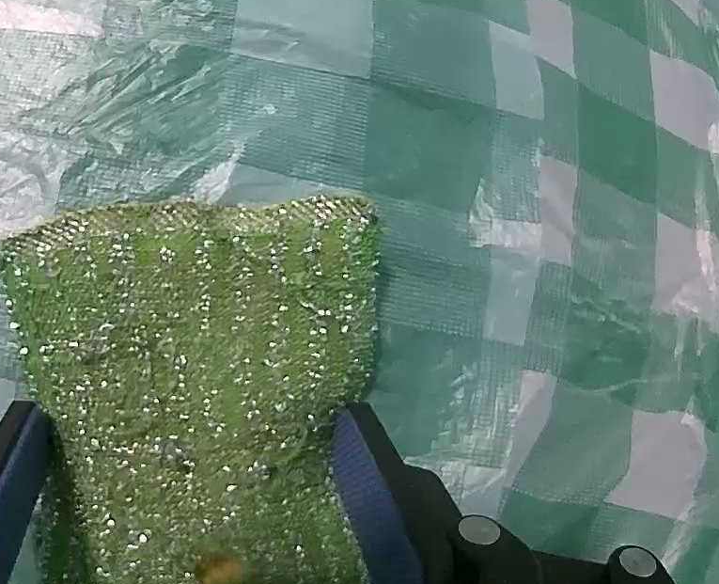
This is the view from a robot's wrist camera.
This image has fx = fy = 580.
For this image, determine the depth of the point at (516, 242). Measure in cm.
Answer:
Maybe 14.5 cm.
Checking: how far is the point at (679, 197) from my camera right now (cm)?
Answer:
Close to 16.5 cm.
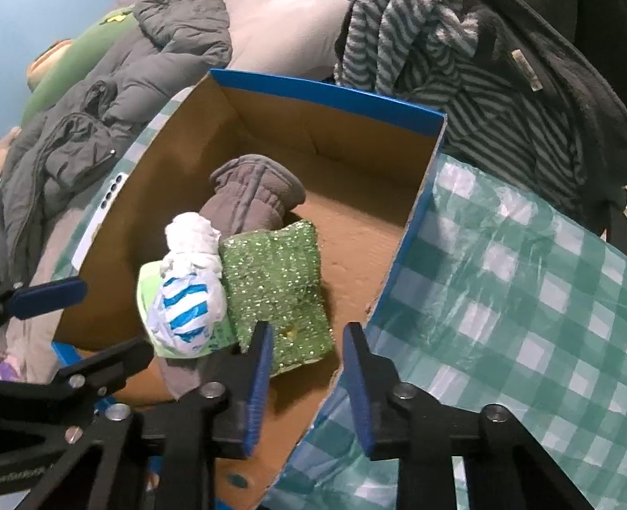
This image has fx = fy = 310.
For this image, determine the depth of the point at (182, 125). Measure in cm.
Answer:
Maybe 25.9 cm.
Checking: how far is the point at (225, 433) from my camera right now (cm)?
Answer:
Close to 6.8 cm.
